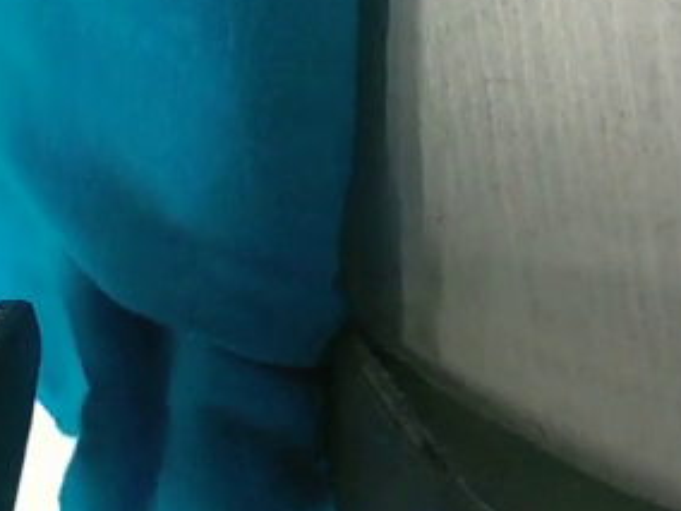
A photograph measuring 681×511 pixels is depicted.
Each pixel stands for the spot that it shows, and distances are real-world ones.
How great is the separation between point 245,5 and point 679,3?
0.047 m

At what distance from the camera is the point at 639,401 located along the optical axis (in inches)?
4.31

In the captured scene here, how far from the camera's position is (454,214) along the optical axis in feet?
0.406

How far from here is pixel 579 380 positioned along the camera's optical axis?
0.115 meters

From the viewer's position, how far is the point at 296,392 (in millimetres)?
134

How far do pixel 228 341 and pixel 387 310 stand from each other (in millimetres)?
26

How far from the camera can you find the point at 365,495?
0.114 m

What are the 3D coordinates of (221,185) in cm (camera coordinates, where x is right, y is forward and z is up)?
(-1.5, 11.7, 0.9)

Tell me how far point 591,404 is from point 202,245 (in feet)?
0.166

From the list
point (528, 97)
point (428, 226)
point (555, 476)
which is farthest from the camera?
point (428, 226)

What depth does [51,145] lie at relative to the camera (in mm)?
123

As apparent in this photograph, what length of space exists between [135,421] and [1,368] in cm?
2.4

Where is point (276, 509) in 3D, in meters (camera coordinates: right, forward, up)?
(-0.009, 0.131, -0.035)

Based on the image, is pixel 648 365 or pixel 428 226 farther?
pixel 428 226

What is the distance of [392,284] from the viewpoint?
13.9 centimetres

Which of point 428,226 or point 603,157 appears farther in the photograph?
point 428,226

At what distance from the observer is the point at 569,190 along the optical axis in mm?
108

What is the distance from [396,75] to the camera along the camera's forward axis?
12.5cm

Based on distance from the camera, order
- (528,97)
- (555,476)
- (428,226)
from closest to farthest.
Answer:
(555,476), (528,97), (428,226)

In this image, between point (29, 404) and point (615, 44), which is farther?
point (29, 404)

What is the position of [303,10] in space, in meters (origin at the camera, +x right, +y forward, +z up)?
(-0.005, 0.114, 0.030)
